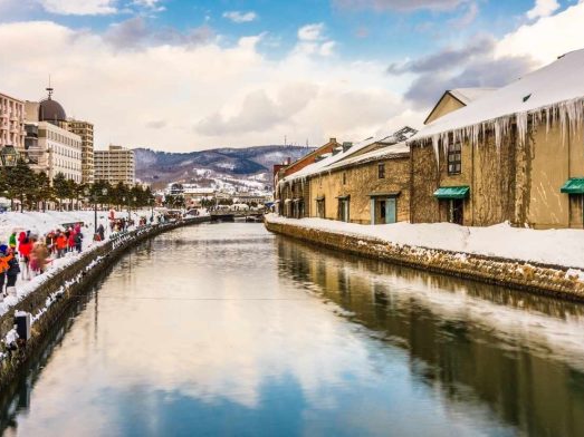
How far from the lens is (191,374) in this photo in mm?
14216

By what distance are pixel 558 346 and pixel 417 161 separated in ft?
83.2

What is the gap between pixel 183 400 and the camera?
12.3 m

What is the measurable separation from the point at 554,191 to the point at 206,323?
17.5 metres

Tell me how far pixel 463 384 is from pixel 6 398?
9669mm

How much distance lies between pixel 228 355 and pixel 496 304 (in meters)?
11.7

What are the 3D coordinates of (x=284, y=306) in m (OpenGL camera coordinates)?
(-0.30, -3.45, -23.80)

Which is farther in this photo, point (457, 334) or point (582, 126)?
point (582, 126)

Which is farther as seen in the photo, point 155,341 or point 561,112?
point 561,112

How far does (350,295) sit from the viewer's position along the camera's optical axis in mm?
26183

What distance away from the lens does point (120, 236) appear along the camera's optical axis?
167 feet

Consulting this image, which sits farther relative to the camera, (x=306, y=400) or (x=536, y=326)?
(x=536, y=326)

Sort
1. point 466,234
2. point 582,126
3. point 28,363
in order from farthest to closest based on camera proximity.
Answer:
point 466,234
point 582,126
point 28,363

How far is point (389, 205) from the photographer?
4703cm

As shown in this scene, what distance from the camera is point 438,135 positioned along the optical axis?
36.8 meters

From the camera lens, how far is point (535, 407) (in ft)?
38.5

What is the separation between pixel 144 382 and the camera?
1357 cm

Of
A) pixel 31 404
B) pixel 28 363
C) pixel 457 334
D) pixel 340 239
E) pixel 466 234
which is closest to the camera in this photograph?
pixel 31 404

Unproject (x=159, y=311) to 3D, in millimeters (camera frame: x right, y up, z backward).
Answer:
(-4991, -3505, -22793)

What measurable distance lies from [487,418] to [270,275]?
23296mm

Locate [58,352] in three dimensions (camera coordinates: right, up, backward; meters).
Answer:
(-6.34, -3.65, -16.49)

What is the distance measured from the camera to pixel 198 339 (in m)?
17.9

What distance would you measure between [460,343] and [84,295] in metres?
17.1
